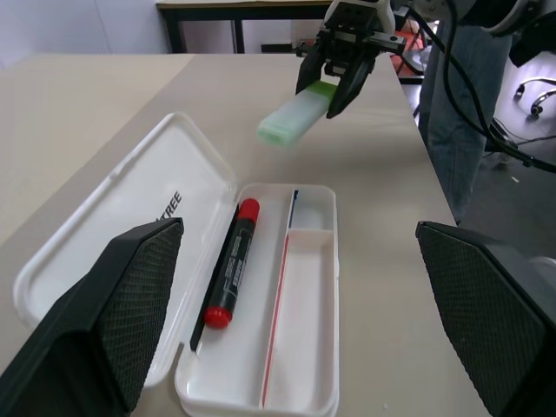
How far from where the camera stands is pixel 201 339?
0.22m

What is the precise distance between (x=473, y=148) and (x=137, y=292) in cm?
120.0

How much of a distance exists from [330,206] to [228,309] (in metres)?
0.13

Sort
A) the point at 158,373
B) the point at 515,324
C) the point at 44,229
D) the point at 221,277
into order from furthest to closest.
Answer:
the point at 44,229
the point at 221,277
the point at 158,373
the point at 515,324

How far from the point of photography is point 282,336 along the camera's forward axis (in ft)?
0.70

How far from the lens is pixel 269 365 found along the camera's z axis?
0.20 metres

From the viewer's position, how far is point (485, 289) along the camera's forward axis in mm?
71

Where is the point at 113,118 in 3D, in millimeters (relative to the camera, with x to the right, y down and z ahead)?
(-239, -134, 498)

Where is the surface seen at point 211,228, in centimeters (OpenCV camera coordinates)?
(-5.4, 1.4, 28.5)

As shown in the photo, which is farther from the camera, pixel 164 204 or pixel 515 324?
pixel 164 204

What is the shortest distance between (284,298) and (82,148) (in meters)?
0.35

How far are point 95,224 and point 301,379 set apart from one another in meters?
0.14

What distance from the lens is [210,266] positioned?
10.13 inches

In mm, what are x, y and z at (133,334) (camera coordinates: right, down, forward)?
(-29, 25, 68)

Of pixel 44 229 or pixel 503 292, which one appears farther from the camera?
pixel 44 229

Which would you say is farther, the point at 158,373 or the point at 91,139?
the point at 91,139

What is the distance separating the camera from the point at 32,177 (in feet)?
1.26

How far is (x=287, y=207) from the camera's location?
0.31 meters

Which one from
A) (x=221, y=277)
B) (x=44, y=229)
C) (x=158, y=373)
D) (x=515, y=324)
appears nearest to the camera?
(x=515, y=324)

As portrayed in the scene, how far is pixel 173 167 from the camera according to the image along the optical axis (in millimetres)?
258

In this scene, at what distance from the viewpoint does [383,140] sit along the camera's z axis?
1.327ft

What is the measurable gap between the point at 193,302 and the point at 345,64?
0.25m

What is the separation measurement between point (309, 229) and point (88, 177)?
0.26m
